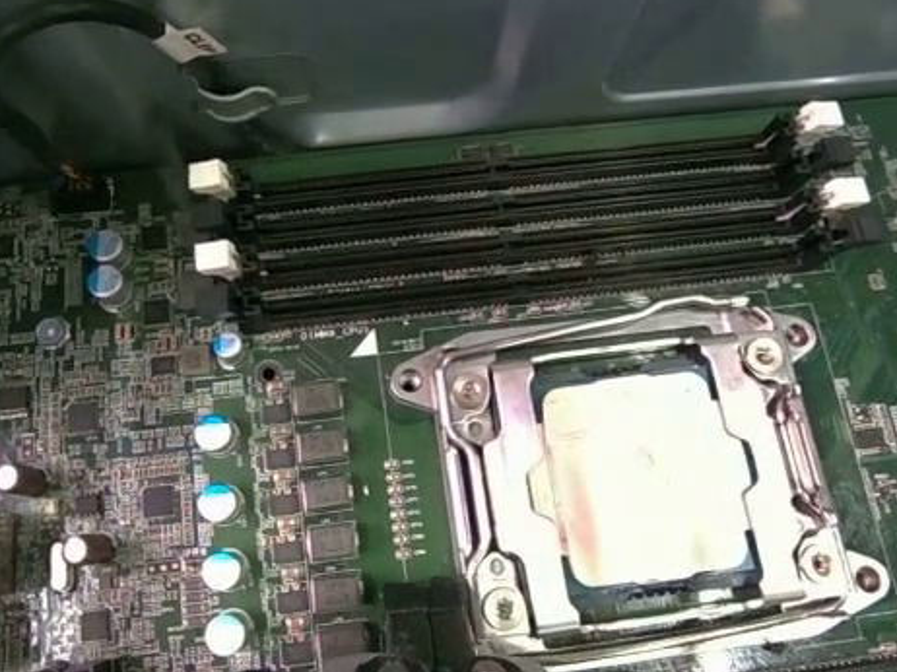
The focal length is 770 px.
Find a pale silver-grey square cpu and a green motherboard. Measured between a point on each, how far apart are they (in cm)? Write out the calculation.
Pale silver-grey square cpu: pixel (645, 480), depth ≈ 16.6 cm
Green motherboard: pixel (134, 416), depth ≈ 17.5 cm
Difference across the image ≈ 11.4 cm
Depth difference = 17.5 − 16.6 = 0.9 cm
Total distance = √(difference across the image² + depth difference²) = √(11.4² + 0.9²) = 11.4 cm
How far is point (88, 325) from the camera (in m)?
0.182
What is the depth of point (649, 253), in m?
0.189
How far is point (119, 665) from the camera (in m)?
0.160
